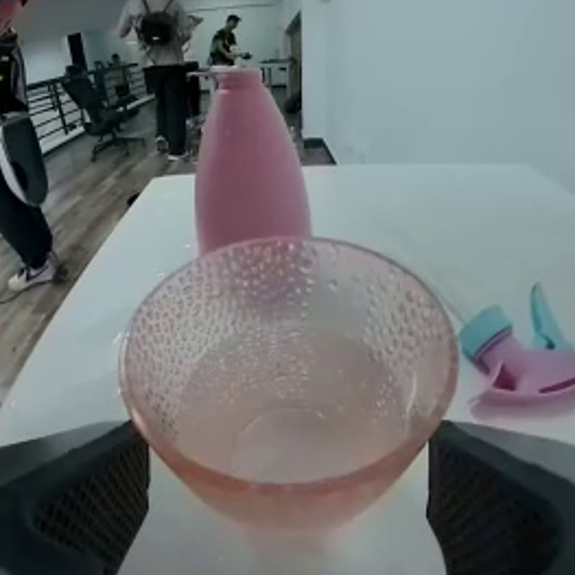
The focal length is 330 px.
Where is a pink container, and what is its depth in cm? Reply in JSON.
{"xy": [250, 184], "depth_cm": 19.2}
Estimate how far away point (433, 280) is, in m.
0.246
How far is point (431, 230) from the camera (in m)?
0.311
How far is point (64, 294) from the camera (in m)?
1.526
